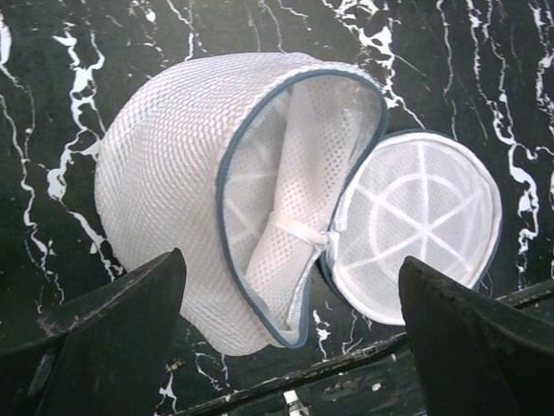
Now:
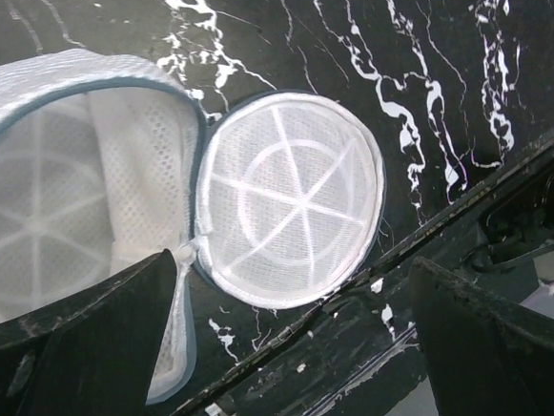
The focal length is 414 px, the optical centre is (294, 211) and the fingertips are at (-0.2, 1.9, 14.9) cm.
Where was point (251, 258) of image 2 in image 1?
[368, 265]
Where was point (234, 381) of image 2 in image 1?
[314, 377]
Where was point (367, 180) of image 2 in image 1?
[483, 230]
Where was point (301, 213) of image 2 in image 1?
[422, 239]
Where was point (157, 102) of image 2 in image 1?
[355, 104]
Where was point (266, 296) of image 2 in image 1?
[368, 305]
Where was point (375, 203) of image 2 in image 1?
[485, 253]
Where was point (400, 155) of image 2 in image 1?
[517, 217]
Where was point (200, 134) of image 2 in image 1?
[371, 142]
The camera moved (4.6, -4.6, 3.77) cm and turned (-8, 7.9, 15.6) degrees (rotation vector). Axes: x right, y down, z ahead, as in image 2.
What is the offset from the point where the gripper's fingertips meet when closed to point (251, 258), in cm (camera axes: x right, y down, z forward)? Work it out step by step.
In image 1: (368, 265)
Lens distortion: small
Corrected for the turn = (368, 265) rotated by (8, -7.9, -15.6) degrees = (314, 193)
Disparity in y = 193 − 258 = -65 px
Pixels from centre = 193 − 211 = -18 px
Depth = (focal length × move down − pixels from centre × move ahead) ÷ disparity = (414 × (-4.6) − (-18) × 3.77) ÷ (-65) = (-1904.4 − (-67.86)) ÷ (-65) = -1836.54 ÷ (-65) = 28.3 cm
Right of the camera = (x − centre x) × depth ÷ focal length = (251 − 294) × 28.3 ÷ 414 = -2.9 cm
Down from the camera = (y − centre y) × depth ÷ focal length = (258 − 211) × 28.3 ÷ 414 = 3.2 cm
Offset = (right, down, depth) − fingertips = (-2.9, 3.2, 28.3) − (-0.2, 1.9, 14.9) = (-2.7, 1.3, 13.4) cm
Is that point where the fingertips would close? no
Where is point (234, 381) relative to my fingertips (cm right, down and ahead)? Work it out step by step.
In image 1: (314, 377)
Lens distortion: small
Corrected for the turn = (314, 377) rotated by (8, -7.9, -15.6) degrees = (292, 310)
Disparity in y = 310 − 381 = -71 px
Pixels from centre = 310 − 211 = 99 px
Depth = (focal length × move down − pixels from centre × move ahead) ÷ disparity = (414 × (-4.6) − 99 × 3.77) ÷ (-71) = (-1904.4 − 373.23) ÷ (-71) = -2277.63 ÷ (-71) = 32.1 cm
Right of the camera = (x − centre x) × depth ÷ focal length = (234 − 294) × 32.1 ÷ 414 = -4.7 cm
Down from the camera = (y − centre y) × depth ÷ focal length = (381 − 211) × 32.1 ÷ 414 = 13.2 cm
Offset = (right, down, depth) − fingertips = (-4.7, 13.2, 32.1) − (-0.2, 1.9, 14.9) = (-4.5, 11.3, 17.2) cm
Is that point where the fingertips would close? no
